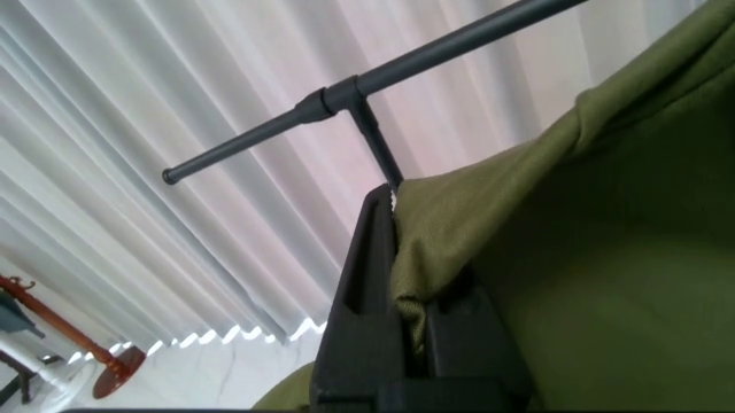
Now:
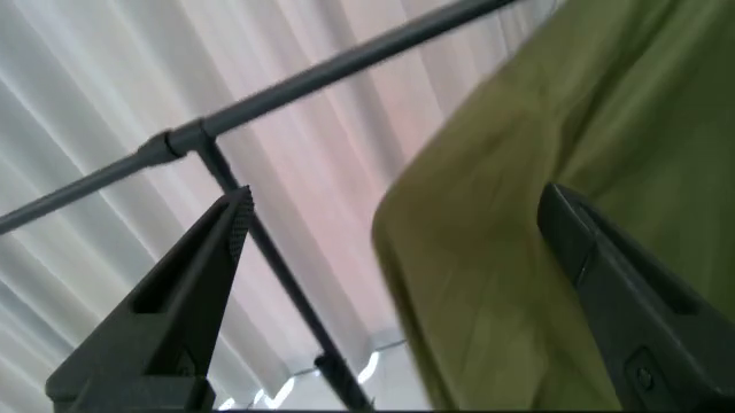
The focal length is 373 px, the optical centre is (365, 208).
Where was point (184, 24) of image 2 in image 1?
out of view
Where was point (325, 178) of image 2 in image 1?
[440, 115]
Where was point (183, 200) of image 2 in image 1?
[301, 134]
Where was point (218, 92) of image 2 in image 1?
[338, 26]
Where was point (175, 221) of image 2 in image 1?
[293, 153]
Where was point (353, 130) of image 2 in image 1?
[476, 63]
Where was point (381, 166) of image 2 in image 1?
[504, 104]
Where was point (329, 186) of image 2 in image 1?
[443, 123]
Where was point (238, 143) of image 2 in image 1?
hidden
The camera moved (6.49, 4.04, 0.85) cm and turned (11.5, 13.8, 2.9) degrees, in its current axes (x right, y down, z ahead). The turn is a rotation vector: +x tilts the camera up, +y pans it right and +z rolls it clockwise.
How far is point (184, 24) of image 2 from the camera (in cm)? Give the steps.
Same point in image 1: out of view, so can't triangulate
Depth ≈ 88.8 cm
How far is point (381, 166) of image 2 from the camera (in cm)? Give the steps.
Same point in image 1: (504, 104)
Lens distortion: small
Corrected for the turn = (504, 104) rotated by (-11.5, -13.8, -2.9) degrees = (402, 181)
Shift in x = 402 - 381 = 21 px
Pixels from centre = 402 - 365 = 37 px
Depth = (focal length · move right - pixels from centre · move ahead) / shift = (373 · 6.49 - 37 · 0.85) / 21 = (2420.77 - 31.45) / 21 = 2389.32 / 21 = 113.8 cm
